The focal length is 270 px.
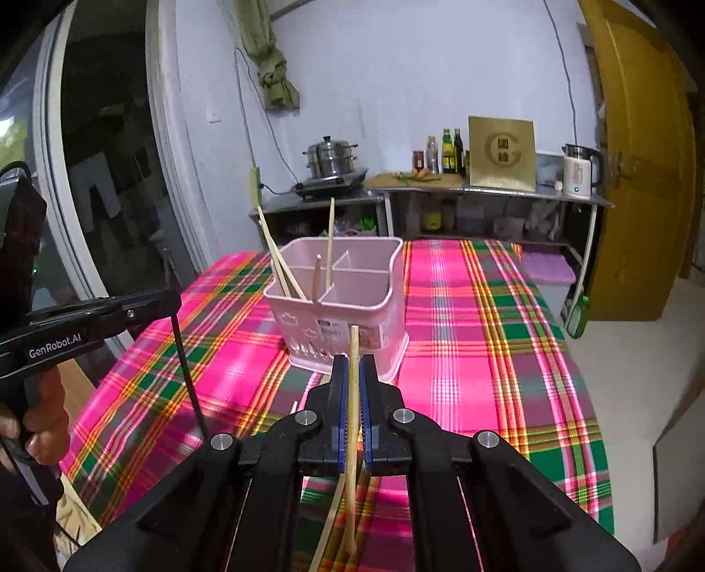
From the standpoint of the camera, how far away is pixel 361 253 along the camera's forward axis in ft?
1.060

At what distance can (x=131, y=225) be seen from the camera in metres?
2.235

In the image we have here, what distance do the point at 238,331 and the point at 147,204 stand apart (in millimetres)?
3049

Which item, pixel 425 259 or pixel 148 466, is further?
pixel 425 259

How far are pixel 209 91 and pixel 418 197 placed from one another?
1.261 metres

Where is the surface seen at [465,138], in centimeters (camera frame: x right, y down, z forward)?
(63.7, -86.8, 122.0)

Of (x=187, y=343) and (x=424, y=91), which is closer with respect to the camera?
(x=187, y=343)

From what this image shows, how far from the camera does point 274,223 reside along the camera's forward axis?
1.496 meters

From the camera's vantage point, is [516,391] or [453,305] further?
[453,305]

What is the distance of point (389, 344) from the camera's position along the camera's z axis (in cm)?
28.3

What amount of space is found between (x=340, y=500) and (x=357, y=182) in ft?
4.397

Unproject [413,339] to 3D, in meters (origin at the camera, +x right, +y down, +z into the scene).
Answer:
(0.085, 0.060, 0.354)

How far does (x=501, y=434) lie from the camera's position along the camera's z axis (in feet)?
0.693

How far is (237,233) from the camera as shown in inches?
51.56

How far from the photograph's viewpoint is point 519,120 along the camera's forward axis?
74.8cm

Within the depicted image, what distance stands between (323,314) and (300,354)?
0.093m

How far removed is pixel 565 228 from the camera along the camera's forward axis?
1161 millimetres

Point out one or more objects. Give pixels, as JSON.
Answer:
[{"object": "holder", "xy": [339, 299]}, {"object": "wooden chopstick", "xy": [353, 396]}]
